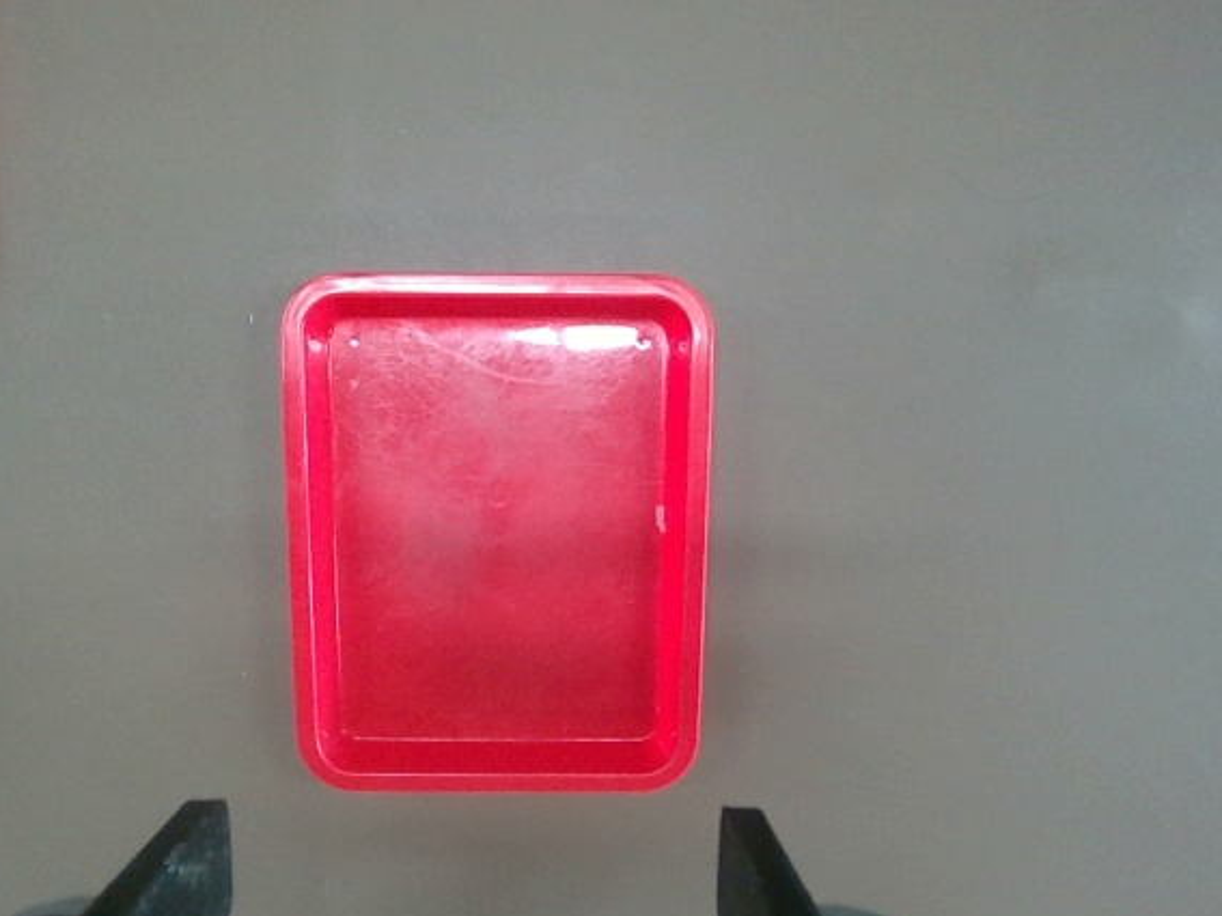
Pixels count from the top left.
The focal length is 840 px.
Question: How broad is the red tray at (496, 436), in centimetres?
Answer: around 26.3 centimetres

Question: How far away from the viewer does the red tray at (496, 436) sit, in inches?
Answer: around 21.5 inches

